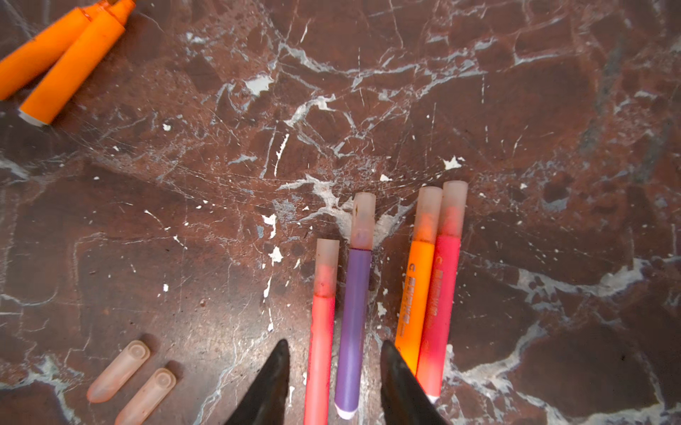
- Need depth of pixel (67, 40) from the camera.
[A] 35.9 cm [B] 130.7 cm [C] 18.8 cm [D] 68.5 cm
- [C] 18.8 cm
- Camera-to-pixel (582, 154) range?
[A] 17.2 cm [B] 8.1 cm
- [A] 17.2 cm
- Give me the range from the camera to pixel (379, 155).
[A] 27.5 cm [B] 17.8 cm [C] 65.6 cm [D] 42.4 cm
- [B] 17.8 cm
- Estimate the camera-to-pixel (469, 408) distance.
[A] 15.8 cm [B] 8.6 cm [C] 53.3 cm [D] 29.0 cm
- [A] 15.8 cm
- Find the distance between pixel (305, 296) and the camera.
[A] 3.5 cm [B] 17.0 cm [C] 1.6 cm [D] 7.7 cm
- [B] 17.0 cm
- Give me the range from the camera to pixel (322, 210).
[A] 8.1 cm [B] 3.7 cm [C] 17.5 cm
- [C] 17.5 cm
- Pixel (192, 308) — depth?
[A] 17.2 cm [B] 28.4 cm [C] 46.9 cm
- [A] 17.2 cm
